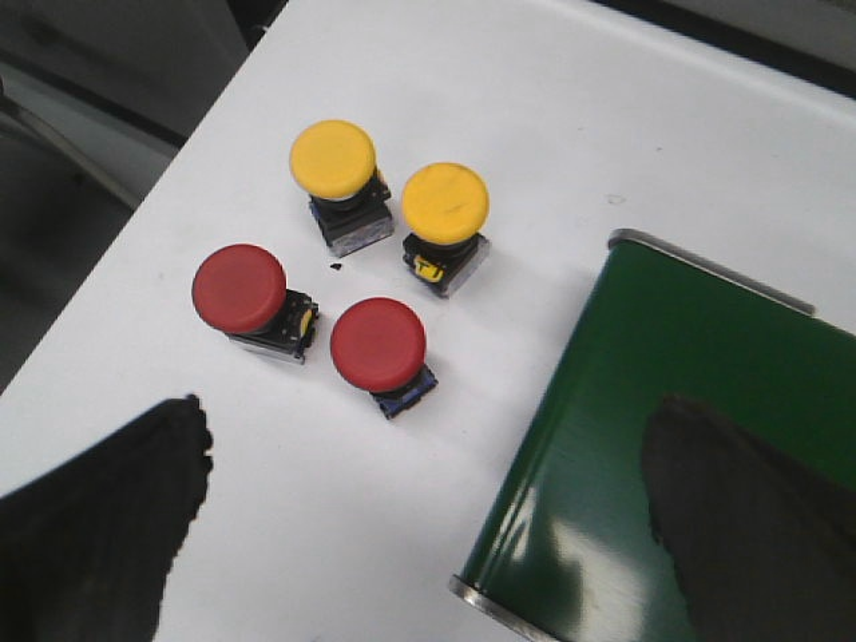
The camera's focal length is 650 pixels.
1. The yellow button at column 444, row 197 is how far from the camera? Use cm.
28
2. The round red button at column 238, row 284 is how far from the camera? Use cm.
27
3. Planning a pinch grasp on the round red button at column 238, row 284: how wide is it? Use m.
0.04
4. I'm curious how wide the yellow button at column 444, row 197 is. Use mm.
37
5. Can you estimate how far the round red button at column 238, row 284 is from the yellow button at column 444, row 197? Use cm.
9
